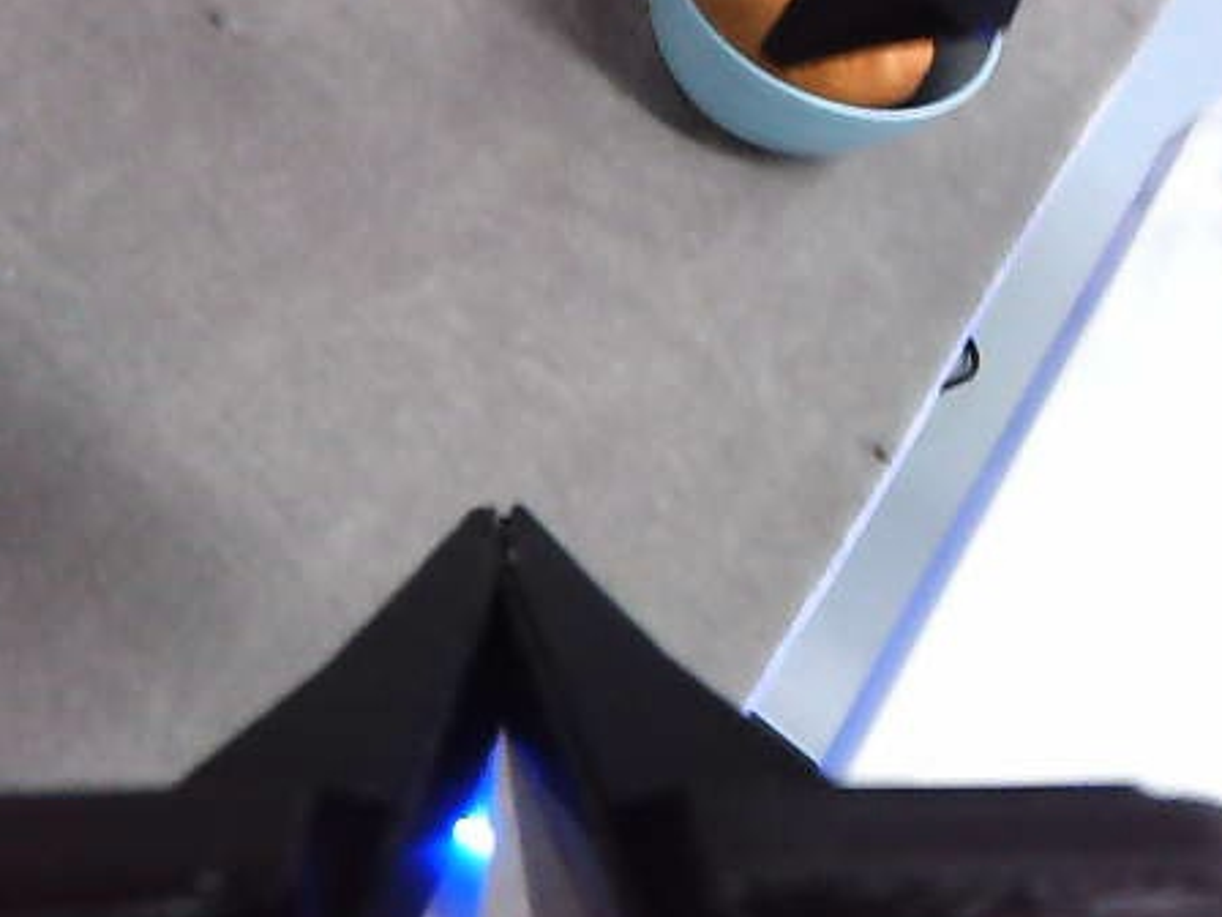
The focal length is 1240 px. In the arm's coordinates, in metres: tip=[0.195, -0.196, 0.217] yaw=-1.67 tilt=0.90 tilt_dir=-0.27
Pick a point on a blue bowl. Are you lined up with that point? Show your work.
Blue bowl: at (746, 99)
Spot straight below the gripper: (329, 849)
Error right in the image ≈ 0.114 m
Error up in the image ≈ 0.212 m
Image right, in the arm's axes = (cos(yaw), sin(yaw)) = (cos(-1.67), sin(-1.67)) = (-0.099, -0.995)
Image up, in the arm's axes = (-sin(yaw), cos(yaw)) = (0.995, -0.099)
Move = error right × image right + error up × image up = 0.114 × (-0.099, -0.995) + 0.212 × (0.995, -0.099) = (0.200, -0.134) m
Goal = tip + move = (0.195, -0.196) + (0.200, -0.134) = (0.395, -0.330) m
Length of the move = √(0.200² + (-0.134)²) = 0.241 m
Lined up (within 0.02 m)? 0.241 ≥ 0.02, so no
